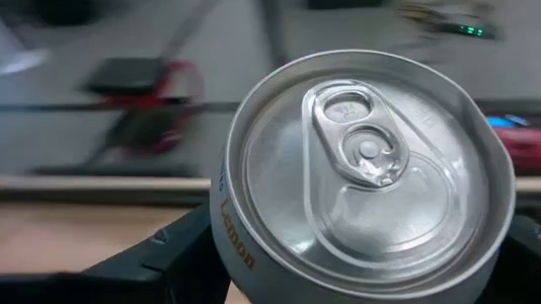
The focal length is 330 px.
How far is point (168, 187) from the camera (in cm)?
38.3
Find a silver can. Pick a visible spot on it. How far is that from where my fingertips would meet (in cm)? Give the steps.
Where the fingertips would meet: at (347, 205), depth ≈ 10.9 cm
Silver can: at (362, 207), depth ≈ 6.1 cm
Ahead = object depth − fingertip depth = 6.1 − 10.9 = -4.8 cm
Right of the fingertips ≈ -0.2 cm
Down from the fingertips ≈ -0.8 cm
Straight-line distance = √(ahead² + right² + down²) = √((-4.8)² + (-0.2)² + (-0.8)²) = 4.9 cm
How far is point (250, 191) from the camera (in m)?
0.066
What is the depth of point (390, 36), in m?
2.200
